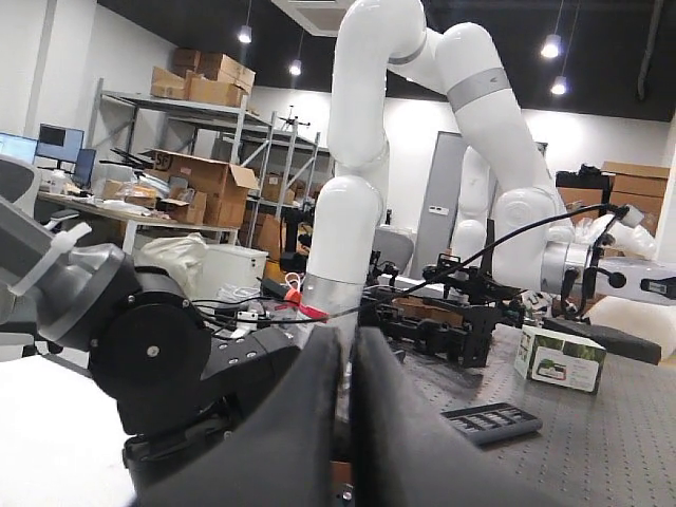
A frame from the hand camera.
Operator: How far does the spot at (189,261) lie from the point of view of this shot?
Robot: 3209 mm
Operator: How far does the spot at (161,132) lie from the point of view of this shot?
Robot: 5315 mm
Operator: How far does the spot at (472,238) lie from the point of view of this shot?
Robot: 1557 mm
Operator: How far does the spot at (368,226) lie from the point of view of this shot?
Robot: 775 mm
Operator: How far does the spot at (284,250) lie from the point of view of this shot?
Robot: 1353 mm
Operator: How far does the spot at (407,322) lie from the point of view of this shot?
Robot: 1132 mm
